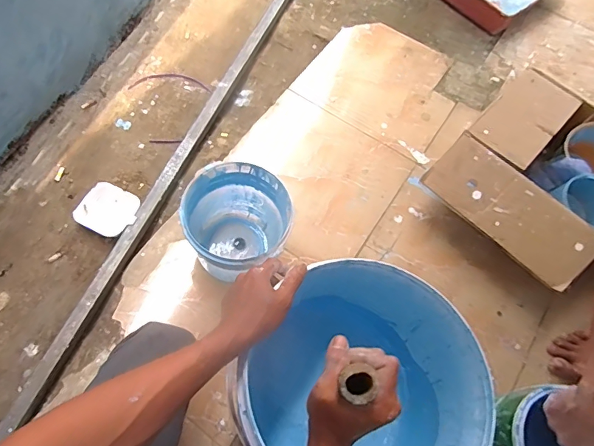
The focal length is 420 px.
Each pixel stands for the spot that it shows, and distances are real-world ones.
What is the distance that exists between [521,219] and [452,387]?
478 mm

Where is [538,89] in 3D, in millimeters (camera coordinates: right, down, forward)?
(556, -313, 1073)

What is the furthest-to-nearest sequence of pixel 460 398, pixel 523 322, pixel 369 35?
pixel 369 35, pixel 523 322, pixel 460 398

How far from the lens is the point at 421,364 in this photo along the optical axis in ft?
2.27

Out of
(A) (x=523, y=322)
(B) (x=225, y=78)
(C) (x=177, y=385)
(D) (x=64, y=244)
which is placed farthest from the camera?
(B) (x=225, y=78)

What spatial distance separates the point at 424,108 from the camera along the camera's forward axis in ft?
4.00

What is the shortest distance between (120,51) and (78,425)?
1.14 meters

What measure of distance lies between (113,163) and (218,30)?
54.9 cm

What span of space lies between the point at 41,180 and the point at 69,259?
23.5 cm

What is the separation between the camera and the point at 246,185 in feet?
2.85

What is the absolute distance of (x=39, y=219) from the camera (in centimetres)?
90.8

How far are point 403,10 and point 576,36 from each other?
20.75 inches

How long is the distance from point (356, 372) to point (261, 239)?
0.60 meters

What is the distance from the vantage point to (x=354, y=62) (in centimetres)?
125.9

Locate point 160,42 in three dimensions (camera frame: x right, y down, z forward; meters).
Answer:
(-0.410, -0.542, 1.219)

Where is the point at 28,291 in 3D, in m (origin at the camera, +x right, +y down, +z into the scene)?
(-0.578, 0.149, 0.842)

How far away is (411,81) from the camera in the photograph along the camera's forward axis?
125.4 cm

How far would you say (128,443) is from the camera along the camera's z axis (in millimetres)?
362

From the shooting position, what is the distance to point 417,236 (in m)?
1.05

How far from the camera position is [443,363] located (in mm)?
636

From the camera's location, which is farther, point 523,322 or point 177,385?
point 523,322

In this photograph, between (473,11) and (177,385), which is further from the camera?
(473,11)

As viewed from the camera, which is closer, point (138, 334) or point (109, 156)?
point (138, 334)
